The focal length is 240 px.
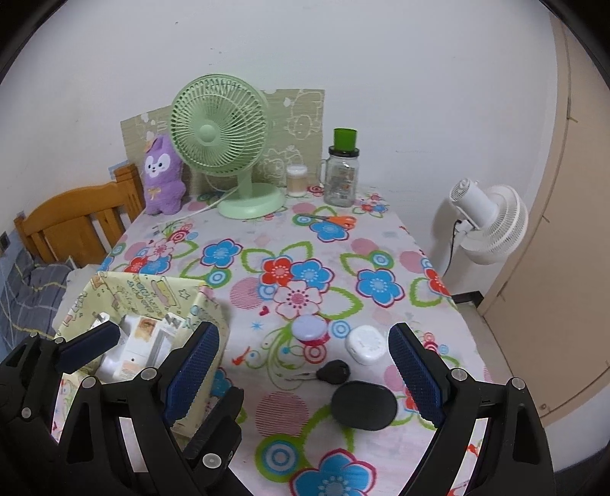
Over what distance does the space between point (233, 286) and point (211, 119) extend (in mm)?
295

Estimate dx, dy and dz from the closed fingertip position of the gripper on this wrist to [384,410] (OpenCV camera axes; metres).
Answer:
(0.082, 0.114, 0.064)

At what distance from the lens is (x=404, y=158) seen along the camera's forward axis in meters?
0.624

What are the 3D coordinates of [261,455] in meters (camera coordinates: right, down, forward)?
(-0.043, 0.199, 0.177)

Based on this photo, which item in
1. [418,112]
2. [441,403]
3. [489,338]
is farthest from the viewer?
[489,338]

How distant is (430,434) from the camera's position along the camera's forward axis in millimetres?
183

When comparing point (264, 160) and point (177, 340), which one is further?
point (264, 160)

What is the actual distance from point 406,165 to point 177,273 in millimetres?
687

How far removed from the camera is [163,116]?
473mm

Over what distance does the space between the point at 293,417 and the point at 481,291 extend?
1.429 meters

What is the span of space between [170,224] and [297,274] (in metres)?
0.362

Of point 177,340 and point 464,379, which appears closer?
point 464,379

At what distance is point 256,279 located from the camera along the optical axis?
1.227 ft

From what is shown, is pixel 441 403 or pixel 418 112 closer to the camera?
pixel 441 403

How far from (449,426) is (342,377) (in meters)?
0.219

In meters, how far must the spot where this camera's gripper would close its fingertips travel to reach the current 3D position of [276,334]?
0.182

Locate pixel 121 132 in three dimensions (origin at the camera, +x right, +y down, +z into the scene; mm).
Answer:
(-545, -388, 465)

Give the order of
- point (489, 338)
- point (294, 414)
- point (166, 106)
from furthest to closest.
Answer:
point (489, 338), point (166, 106), point (294, 414)

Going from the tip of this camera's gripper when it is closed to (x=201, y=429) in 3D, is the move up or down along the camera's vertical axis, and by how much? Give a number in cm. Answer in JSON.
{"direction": "down", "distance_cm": 2.9}

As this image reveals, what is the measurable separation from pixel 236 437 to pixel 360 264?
35.7cm

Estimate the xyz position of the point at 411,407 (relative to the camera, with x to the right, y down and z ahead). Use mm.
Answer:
(126, 169, 214)

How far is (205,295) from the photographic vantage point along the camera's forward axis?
22.7 cm

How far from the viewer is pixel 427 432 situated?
0.186 meters

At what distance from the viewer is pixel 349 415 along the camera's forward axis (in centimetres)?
19.7

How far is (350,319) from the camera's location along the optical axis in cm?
31.4

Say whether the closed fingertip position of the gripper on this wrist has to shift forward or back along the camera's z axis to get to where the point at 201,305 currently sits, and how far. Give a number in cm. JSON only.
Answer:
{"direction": "forward", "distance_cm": 8.8}

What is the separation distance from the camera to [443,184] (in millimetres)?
683
